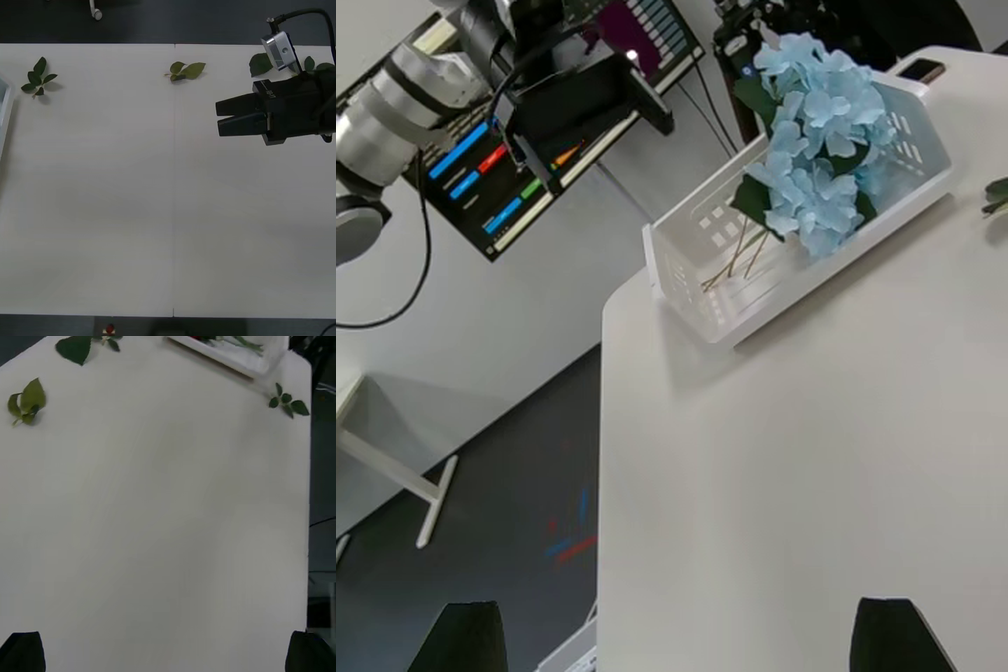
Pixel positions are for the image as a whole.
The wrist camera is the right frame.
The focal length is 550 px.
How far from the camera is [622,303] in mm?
1034

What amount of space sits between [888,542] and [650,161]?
2.176 m

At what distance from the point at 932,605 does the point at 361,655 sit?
2805 mm

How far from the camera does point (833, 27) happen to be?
39.16 inches

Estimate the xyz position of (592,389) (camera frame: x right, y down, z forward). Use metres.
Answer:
(-0.372, 0.253, 2.584)

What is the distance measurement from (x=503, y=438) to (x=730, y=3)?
238.5 centimetres

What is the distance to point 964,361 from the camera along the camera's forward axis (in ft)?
1.510

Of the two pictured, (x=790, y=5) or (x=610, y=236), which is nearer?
(x=790, y=5)

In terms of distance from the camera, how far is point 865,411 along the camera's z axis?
1.620 ft

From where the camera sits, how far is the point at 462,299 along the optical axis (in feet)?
8.618

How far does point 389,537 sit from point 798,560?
10.372 feet

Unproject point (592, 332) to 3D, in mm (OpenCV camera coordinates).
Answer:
(-405, -18, 2820)

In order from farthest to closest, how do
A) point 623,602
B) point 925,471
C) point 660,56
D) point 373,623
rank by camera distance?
1. point 373,623
2. point 660,56
3. point 623,602
4. point 925,471

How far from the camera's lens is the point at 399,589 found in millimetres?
2520

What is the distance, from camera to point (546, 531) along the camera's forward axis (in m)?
2.062

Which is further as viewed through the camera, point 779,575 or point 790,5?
point 790,5

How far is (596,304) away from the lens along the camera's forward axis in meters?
2.735
